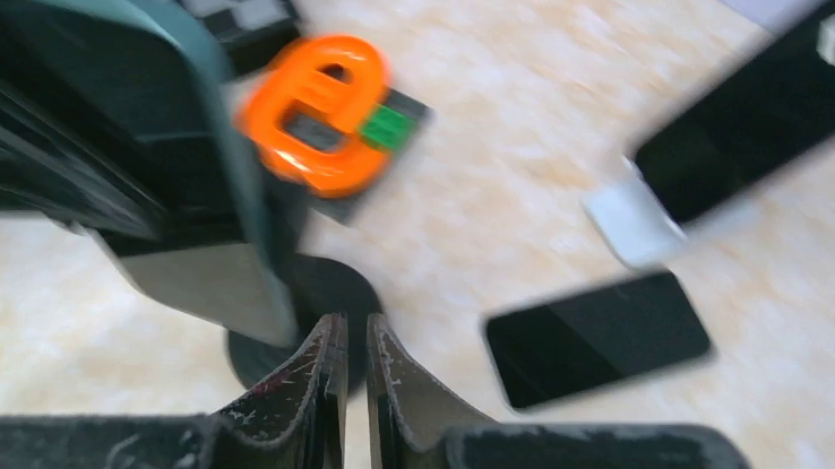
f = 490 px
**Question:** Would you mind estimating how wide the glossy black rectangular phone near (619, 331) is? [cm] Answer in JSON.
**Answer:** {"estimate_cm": 6.2}

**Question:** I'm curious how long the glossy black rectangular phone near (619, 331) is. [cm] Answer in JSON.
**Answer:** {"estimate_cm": 14.4}

